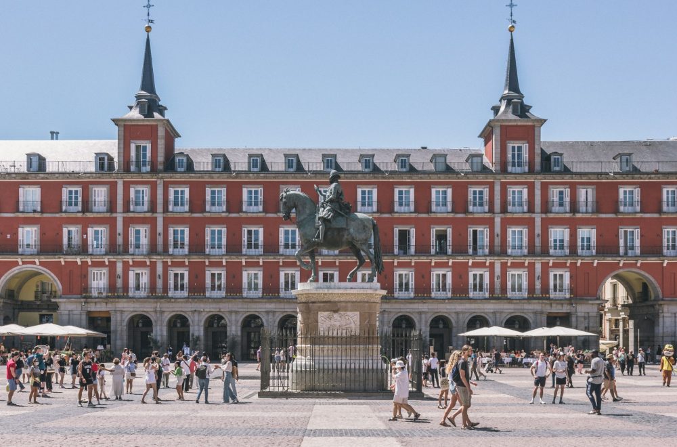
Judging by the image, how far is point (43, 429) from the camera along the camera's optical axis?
67.0 feet

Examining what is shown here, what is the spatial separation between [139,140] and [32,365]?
42.7 metres

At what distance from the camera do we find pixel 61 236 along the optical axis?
6844 centimetres

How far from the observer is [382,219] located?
68562 millimetres

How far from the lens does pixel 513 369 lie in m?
57.2

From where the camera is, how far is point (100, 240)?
68.3 metres

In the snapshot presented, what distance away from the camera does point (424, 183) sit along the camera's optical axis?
226 feet

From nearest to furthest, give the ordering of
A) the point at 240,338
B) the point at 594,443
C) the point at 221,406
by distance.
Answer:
the point at 594,443, the point at 221,406, the point at 240,338

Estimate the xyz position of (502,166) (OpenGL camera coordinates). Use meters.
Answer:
(12.35, 4.25, -68.81)

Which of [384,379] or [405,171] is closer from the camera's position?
[384,379]

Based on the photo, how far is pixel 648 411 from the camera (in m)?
25.7

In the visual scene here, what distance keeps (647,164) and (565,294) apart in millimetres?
12389

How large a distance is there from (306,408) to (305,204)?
796cm

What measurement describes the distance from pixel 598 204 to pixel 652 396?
37943 mm

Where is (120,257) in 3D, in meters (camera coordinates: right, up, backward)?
(-16.14, -2.48, -67.62)

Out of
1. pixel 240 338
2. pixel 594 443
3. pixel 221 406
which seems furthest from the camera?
pixel 240 338

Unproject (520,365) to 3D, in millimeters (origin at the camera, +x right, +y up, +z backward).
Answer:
(12038, -9392, -60594)

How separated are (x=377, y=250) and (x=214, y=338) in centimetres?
3992

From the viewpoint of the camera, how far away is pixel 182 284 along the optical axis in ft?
223

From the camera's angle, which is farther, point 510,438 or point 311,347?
point 311,347

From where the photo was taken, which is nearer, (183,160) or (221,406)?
(221,406)

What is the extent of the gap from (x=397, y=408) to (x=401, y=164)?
48.8 metres

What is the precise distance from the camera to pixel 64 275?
223ft
